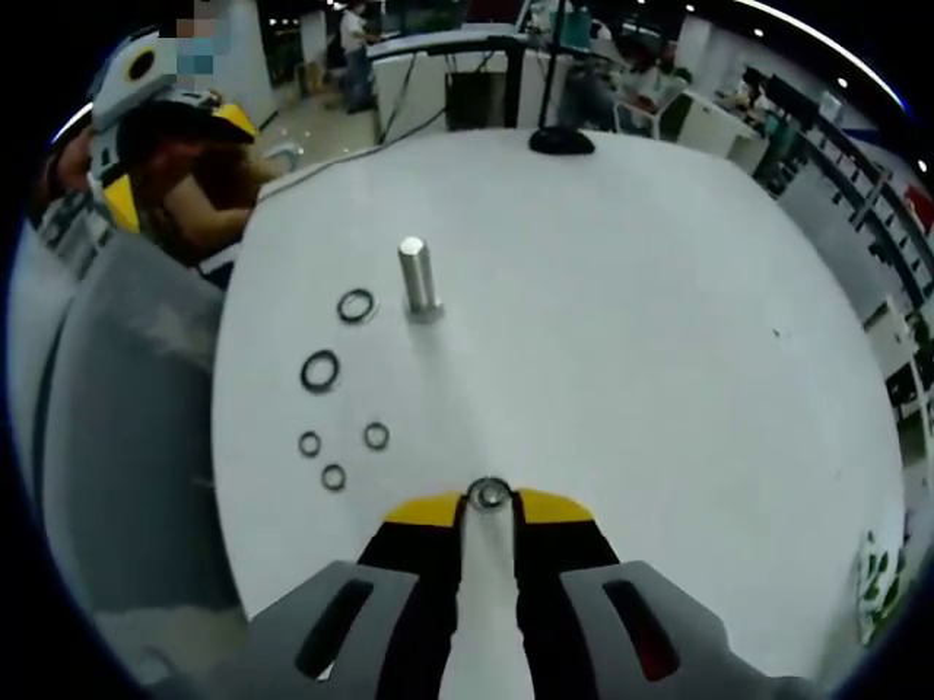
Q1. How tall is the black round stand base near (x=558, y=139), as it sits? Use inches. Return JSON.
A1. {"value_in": 1.2}

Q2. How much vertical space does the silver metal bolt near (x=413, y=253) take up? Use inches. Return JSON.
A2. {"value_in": 2.7}

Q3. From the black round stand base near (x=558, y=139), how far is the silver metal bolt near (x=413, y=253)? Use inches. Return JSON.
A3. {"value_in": 14.0}

